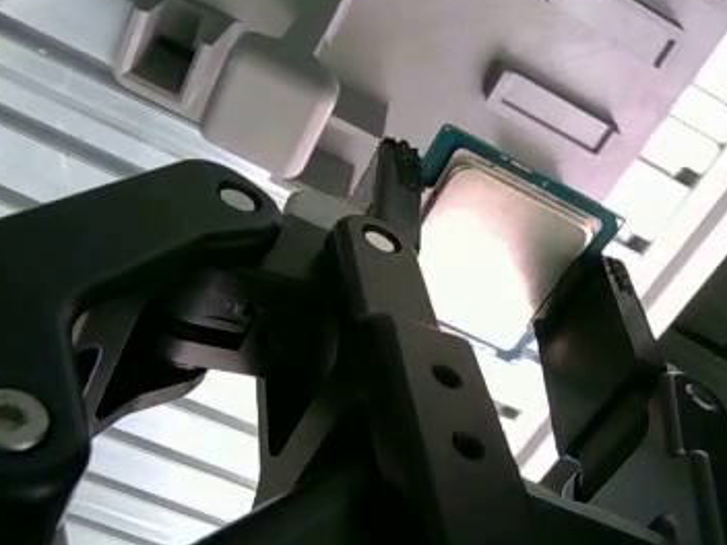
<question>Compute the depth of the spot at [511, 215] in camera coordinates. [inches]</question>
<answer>Close to 6.0in.</answer>
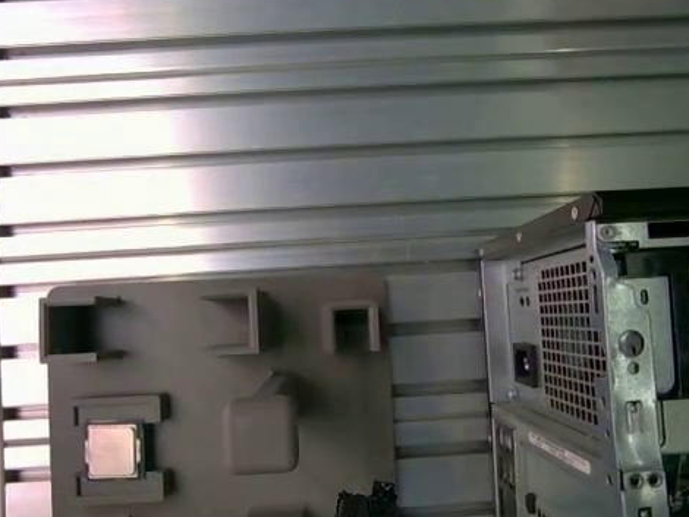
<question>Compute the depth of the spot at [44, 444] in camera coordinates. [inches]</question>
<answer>Close to 14.3in.</answer>
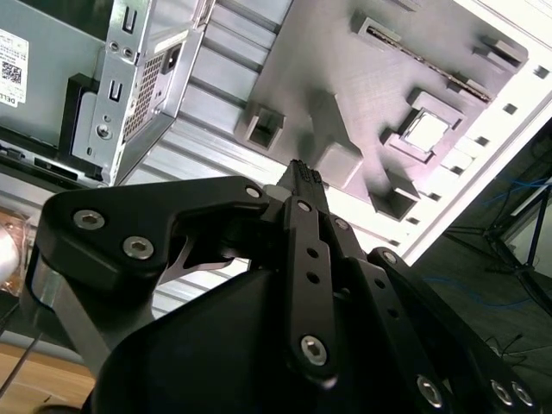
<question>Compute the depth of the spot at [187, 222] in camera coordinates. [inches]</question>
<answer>Close to 3.7in.</answer>
